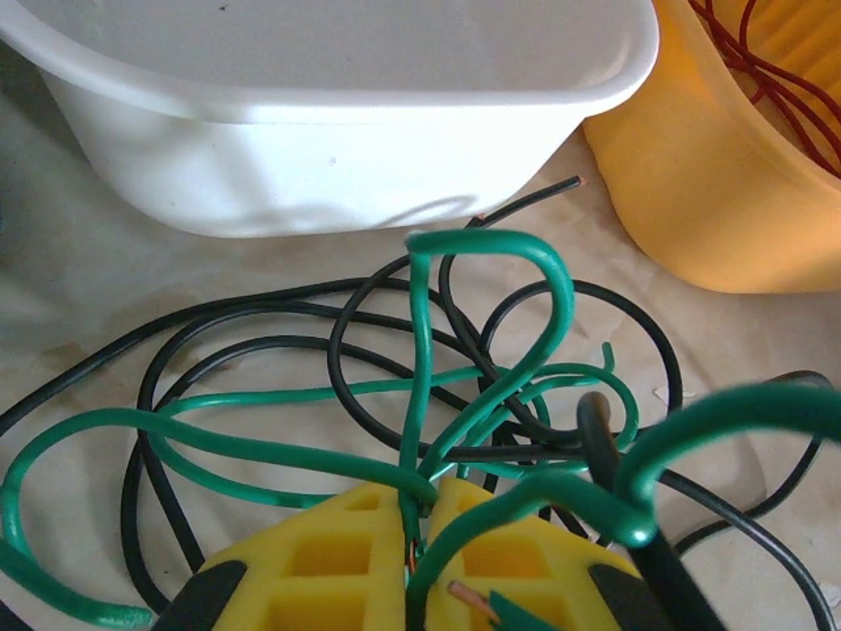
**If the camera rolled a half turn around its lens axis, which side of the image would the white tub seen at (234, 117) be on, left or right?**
right

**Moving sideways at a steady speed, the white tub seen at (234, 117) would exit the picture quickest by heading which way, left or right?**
left

